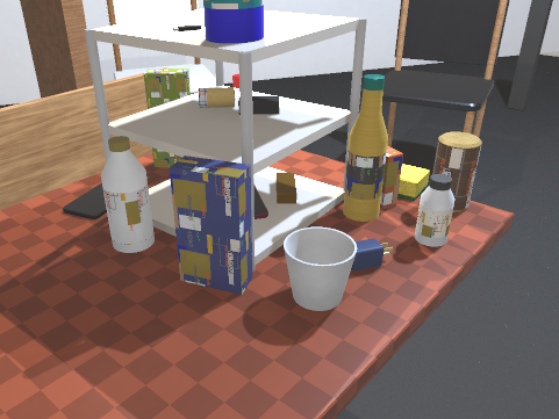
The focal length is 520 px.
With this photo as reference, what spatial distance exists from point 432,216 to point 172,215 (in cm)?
40.8

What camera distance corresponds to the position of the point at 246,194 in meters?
0.652

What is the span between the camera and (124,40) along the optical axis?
0.716 metres

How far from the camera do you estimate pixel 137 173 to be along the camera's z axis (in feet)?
2.423

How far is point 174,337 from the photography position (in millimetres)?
621

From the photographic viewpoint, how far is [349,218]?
883 millimetres

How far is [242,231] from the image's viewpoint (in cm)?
65.8

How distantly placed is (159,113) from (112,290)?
324mm

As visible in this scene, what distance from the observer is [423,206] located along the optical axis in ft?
2.600

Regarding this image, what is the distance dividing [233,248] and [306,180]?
34.9cm

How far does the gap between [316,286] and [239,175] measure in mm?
164

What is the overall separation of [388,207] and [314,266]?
1.101 ft

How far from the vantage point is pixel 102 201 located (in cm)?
91.2

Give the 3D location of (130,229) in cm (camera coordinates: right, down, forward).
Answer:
(-22.1, 3.0, 76.3)

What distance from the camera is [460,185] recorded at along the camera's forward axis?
0.877m

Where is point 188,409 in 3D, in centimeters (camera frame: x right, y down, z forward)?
(-9.3, 20.6, 52.8)

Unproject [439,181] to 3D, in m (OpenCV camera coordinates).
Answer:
(0.230, -0.040, 0.772)
